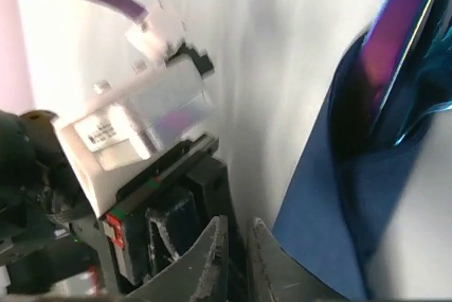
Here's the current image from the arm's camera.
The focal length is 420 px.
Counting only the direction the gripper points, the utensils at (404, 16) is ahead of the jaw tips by 4.6 cm.
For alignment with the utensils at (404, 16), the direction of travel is right.
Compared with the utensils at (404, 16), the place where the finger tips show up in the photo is lower.
